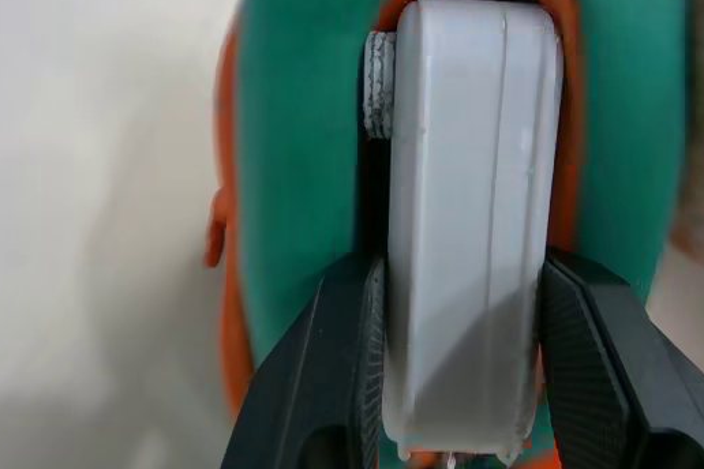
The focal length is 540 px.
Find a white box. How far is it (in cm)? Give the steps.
Pixel: (464, 216)
Opposite edges: (457, 453), (481, 0)
Span in the image = sqrt((481 - 457)**2 + (453 - 0)**2) = 454 px
Real span ~ 7.4 cm
Distance from the camera = focal length * real span / span in the image = 540 * 7.4 / 454 = 8.8 cm
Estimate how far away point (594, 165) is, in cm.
9.5
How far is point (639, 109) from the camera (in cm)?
9.3
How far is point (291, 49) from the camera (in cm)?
9.0
